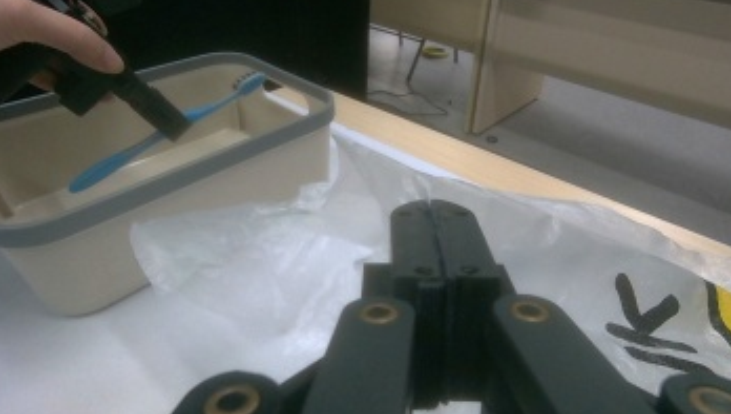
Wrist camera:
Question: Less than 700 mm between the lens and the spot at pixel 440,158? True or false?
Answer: True.

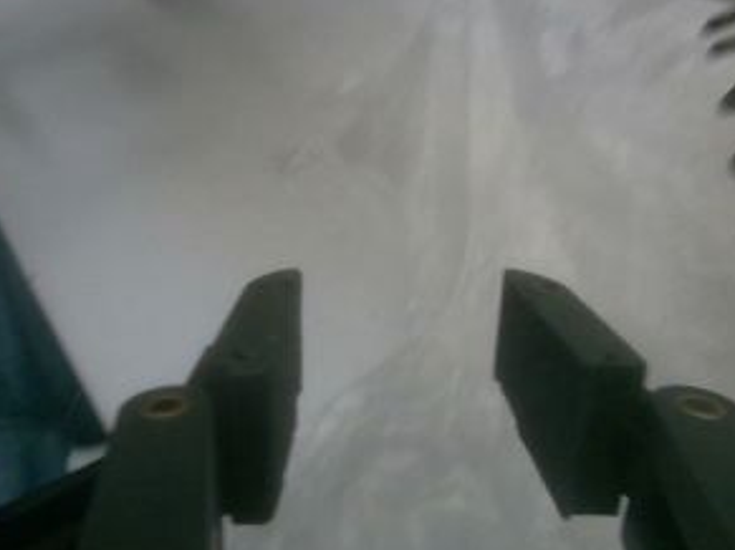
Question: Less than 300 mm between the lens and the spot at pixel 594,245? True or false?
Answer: True.

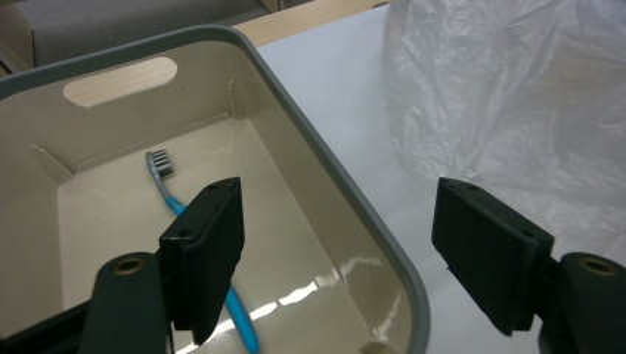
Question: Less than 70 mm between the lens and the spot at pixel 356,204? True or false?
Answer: False.

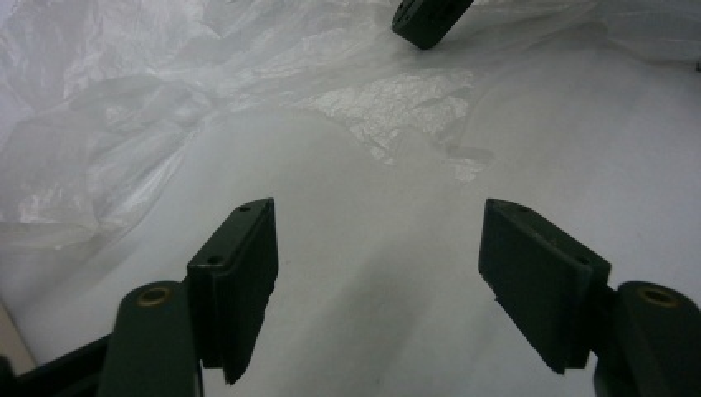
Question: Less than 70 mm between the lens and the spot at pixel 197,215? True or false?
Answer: False.

